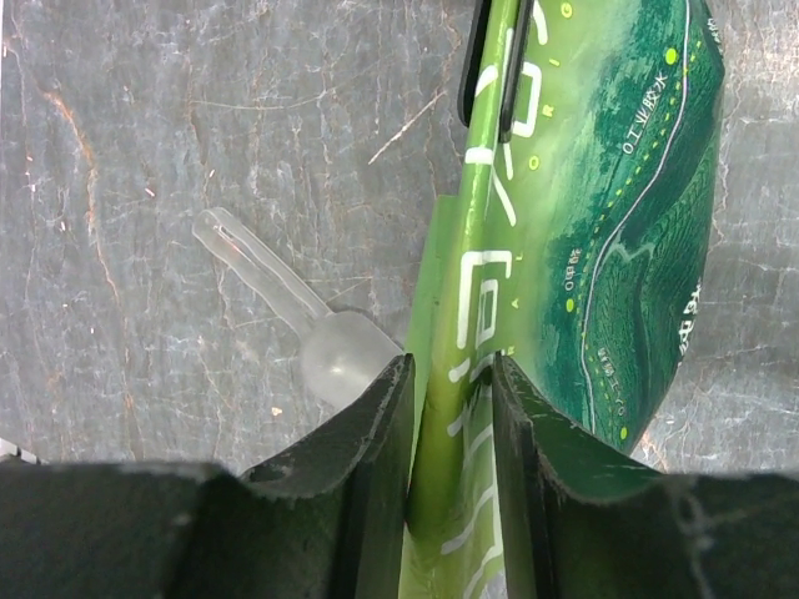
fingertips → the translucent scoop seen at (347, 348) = 224 mm
